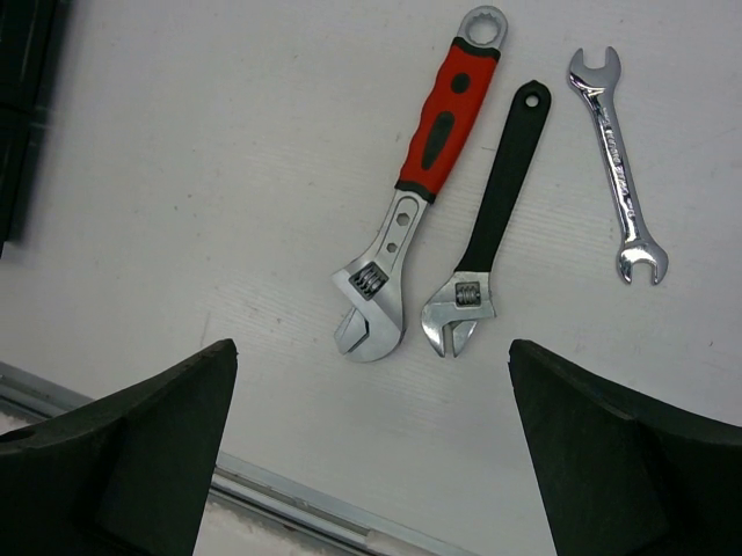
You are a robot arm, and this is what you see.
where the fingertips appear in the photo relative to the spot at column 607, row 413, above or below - Above
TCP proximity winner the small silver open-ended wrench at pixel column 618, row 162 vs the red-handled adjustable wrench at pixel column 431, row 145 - The red-handled adjustable wrench
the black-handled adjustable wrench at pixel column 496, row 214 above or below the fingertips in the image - Above
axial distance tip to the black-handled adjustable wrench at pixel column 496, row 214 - 6 in
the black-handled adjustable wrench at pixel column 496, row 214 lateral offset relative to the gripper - Right: 3 in
